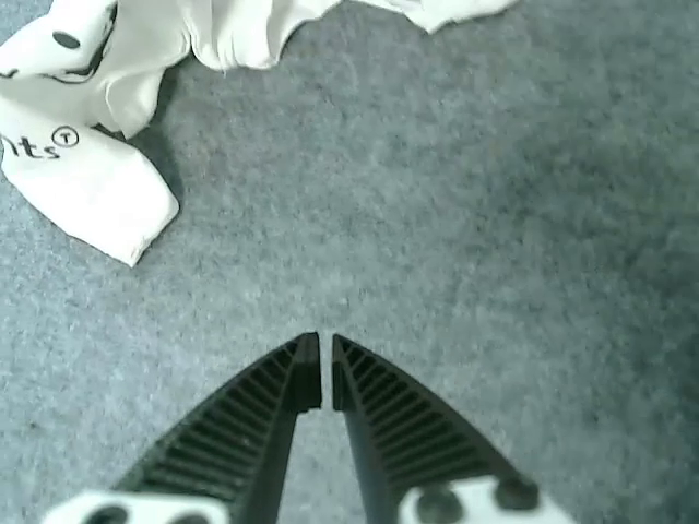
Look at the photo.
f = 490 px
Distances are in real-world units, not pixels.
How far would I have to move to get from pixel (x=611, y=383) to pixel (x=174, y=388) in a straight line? My estimate is 24.2 cm.
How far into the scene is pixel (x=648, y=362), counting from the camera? The camera is 25.7 cm from pixel (x=648, y=362).
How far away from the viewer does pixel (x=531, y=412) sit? Roughly 26.5 cm from the viewpoint.
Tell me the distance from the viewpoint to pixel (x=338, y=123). 27.3 cm.
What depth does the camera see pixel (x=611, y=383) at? I'd say 26.0 cm.
